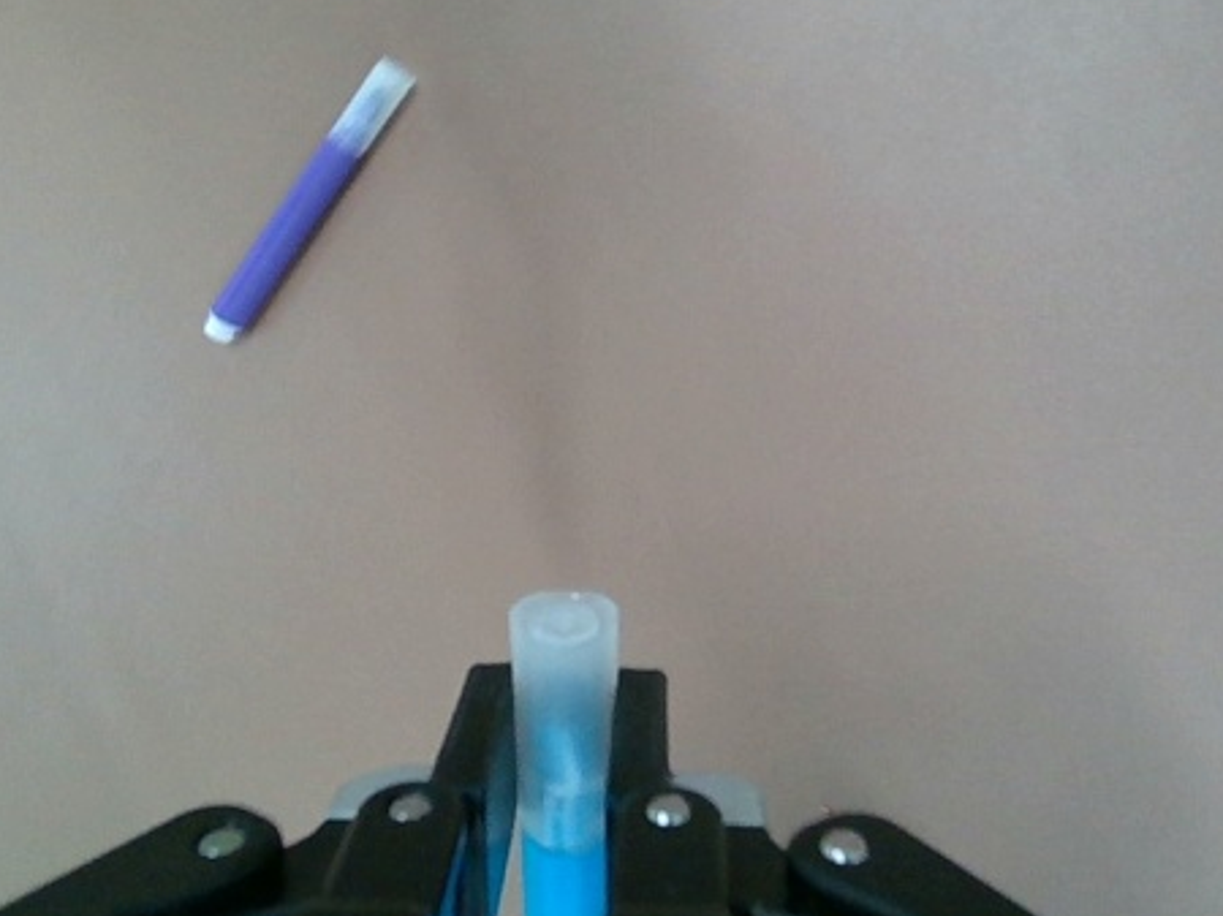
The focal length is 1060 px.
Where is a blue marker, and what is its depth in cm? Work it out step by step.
Pixel: (284, 240)
Edges: (215, 341), (399, 66)
Size in the image = sqrt((399 - 215)**2 + (341 - 66)**2) = 331 px
Real size ~ 13.8 cm
Depth = focal length * real size / size in the image = 1060 * 13.8 / 331 = 44.2 cm
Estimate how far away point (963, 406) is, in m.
0.341
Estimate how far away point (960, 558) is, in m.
0.342
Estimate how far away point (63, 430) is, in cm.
46.6
